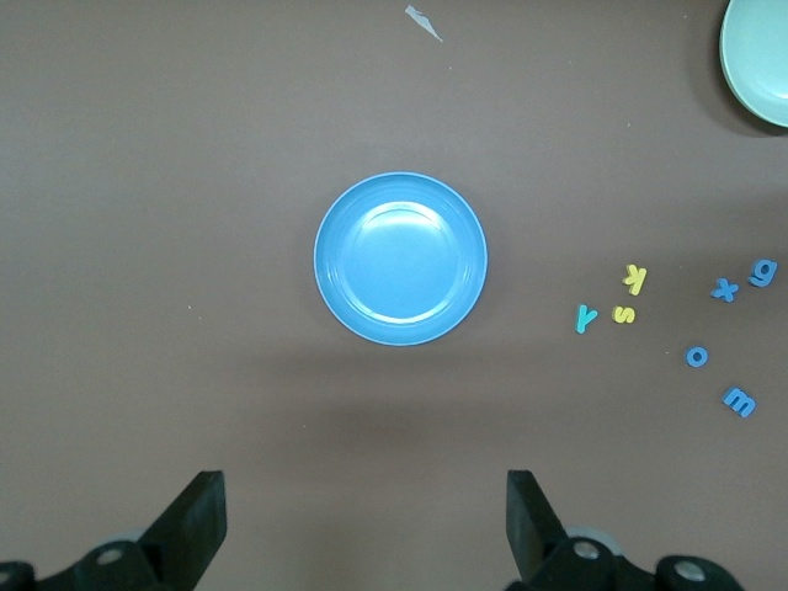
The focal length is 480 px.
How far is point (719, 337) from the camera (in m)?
0.581
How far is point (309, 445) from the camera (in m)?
0.597
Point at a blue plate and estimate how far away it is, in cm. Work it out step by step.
Location: (400, 259)
Edges: (313, 259), (488, 259)
Apparent span = 488 - 313 = 175 px
Real span ~ 19.9 cm
Depth = focal length * real span / apparent span = 480 * 19.9 / 175 = 54.6 cm
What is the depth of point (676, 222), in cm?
56.3
